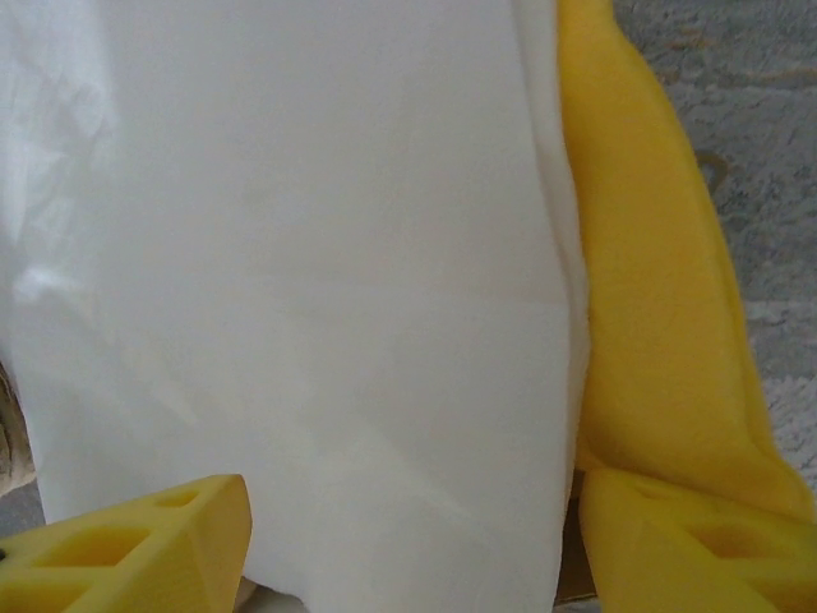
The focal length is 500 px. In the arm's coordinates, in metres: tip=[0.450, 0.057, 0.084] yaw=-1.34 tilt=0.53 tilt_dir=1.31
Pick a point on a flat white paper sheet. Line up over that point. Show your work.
Flat white paper sheet: pixel (295, 294)
Where the gripper would land: (455, 450)
Offset right in the picture ~ -0.043 m
Offset up in the picture ~ 0.032 m
Picture right, in the arm's axes = (cos(yaw), sin(yaw)) = (cos(-1.34), sin(-1.34)) = (0.229, -0.973)
Picture up, in the arm's axes = (-sin(yaw), cos(yaw)) = (0.973, 0.229)
Move = offset right * picture right + offset up * picture up = -0.043 * (0.229, -0.973) + 0.032 * (0.973, 0.229) = (0.021, 0.049) m
Goal = tip + move = (0.450, 0.057) + (0.021, 0.049) = (0.471, 0.106) m
Distance to move = sqrt(0.021**2 + 0.049**2) = 0.053 m
Lined up already (within 0.02 m)? 0.053 >= 0.02, so no
